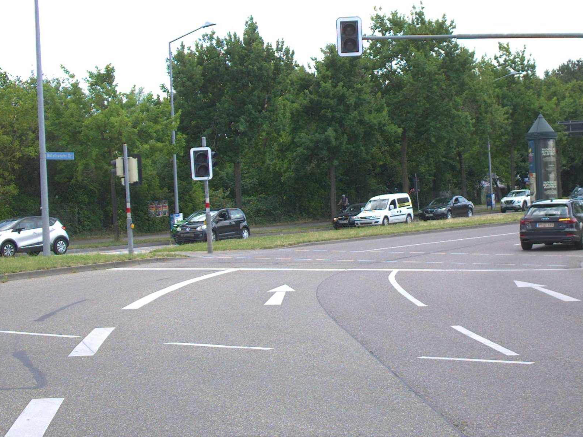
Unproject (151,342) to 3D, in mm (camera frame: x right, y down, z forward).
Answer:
(-1545, 1350, 13733)

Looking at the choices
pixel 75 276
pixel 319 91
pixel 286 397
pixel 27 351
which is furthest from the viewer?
pixel 319 91

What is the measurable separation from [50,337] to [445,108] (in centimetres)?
6538

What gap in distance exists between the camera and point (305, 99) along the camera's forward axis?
73.4 meters

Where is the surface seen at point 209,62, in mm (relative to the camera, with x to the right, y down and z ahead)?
(-4218, -7995, 64185)

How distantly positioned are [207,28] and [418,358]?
49.2m

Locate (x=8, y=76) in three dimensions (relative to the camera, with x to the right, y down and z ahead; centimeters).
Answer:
(-1357, -679, 5997)

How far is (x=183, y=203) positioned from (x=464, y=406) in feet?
198

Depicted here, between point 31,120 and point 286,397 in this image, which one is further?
point 31,120

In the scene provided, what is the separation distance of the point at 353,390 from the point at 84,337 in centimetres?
535

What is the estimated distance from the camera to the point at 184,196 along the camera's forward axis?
68930 mm

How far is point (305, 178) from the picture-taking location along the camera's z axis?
78613mm

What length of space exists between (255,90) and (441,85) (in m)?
19.3

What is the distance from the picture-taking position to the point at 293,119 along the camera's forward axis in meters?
64.6

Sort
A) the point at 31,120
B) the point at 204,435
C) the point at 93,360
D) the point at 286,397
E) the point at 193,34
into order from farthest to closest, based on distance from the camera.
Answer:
the point at 193,34, the point at 31,120, the point at 93,360, the point at 286,397, the point at 204,435

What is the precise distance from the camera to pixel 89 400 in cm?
966

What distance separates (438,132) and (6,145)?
3020 centimetres

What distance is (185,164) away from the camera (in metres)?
69.3

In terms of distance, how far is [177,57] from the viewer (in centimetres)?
6557

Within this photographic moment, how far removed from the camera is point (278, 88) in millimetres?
64114

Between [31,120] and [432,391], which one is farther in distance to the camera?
[31,120]

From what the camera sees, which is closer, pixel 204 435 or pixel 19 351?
pixel 204 435

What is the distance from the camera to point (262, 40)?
209 feet
